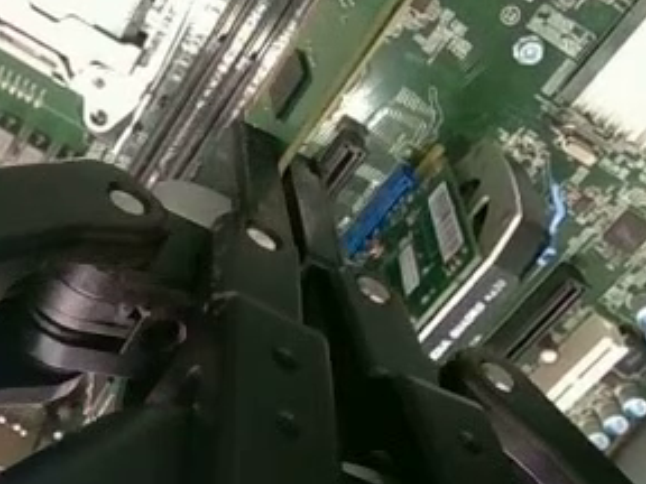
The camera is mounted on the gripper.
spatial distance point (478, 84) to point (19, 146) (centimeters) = 13.9
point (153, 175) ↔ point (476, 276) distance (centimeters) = 11.2
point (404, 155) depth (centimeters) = 27.0
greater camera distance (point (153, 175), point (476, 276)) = point (153, 175)
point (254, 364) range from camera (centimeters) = 9.0
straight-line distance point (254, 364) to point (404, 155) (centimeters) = 18.6
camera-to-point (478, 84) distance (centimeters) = 25.9
